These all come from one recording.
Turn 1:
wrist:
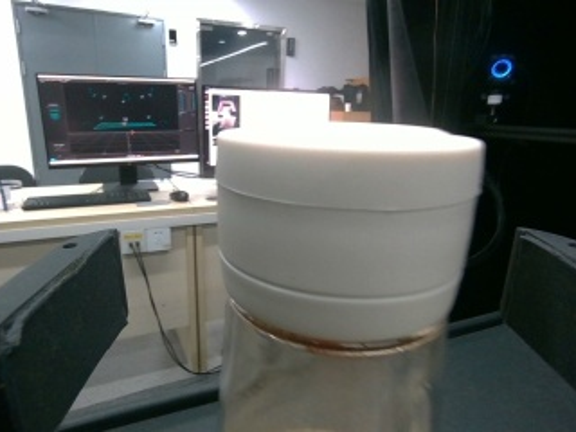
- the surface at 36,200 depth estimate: 1.34 m.
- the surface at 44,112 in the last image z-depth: 1.41 m.
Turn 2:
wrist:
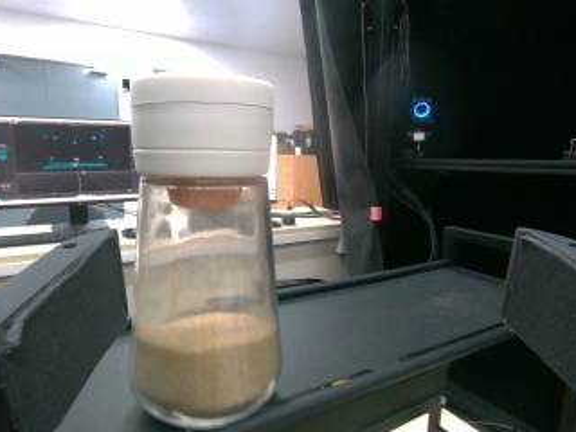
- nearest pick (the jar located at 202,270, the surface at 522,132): The jar located at 202,270.
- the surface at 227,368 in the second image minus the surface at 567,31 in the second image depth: -0.91 m.
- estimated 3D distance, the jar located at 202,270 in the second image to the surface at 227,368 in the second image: 0.04 m.
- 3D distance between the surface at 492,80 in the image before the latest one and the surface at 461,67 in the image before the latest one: 0.11 m.
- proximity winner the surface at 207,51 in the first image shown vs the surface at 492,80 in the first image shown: The surface at 492,80 in the first image shown.
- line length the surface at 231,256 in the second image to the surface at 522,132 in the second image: 1.29 m.
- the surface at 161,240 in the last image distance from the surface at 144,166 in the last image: 0.03 m.
